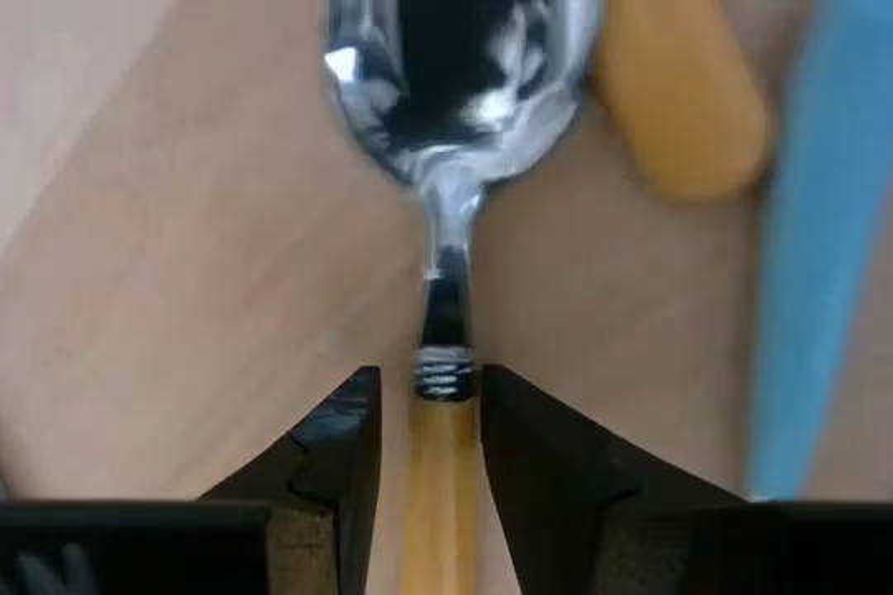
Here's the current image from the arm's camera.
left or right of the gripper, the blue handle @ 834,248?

That's right.

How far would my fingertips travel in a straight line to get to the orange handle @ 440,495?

About 0.020m.

